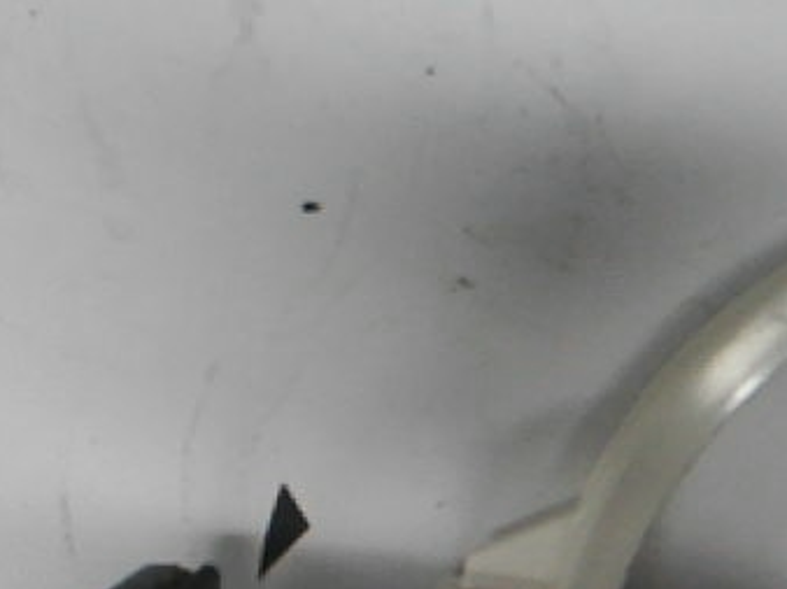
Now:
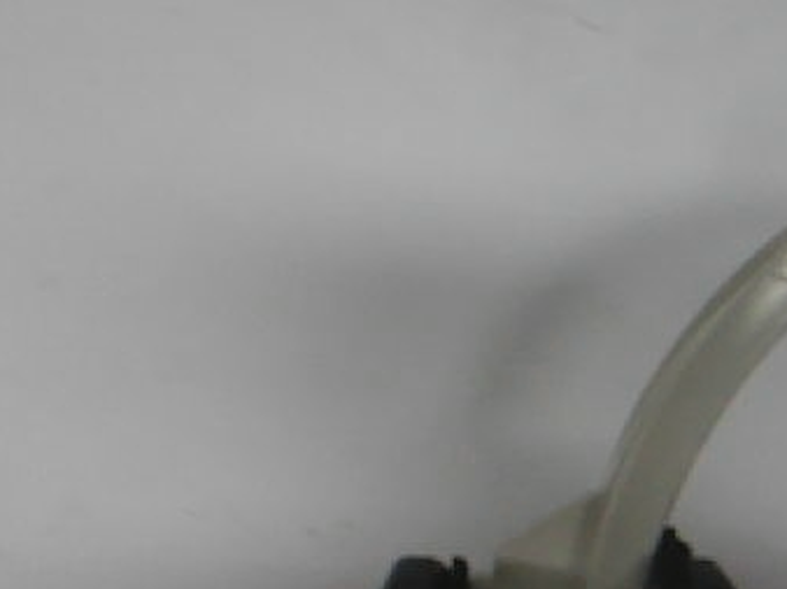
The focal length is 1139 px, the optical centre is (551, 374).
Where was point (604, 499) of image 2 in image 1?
moved
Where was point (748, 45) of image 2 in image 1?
out of view
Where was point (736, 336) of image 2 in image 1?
moved
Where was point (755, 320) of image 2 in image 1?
moved
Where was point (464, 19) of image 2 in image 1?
out of view
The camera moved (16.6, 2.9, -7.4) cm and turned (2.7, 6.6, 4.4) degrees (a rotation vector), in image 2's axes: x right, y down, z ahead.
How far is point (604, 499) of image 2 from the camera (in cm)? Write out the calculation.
Match in image 1: it moved, so can't triangulate
Depth by eye: about 12.5 cm
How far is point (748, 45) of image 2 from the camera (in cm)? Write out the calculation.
Match in image 1: out of view, so can't triangulate
Depth by eye: about 22.9 cm
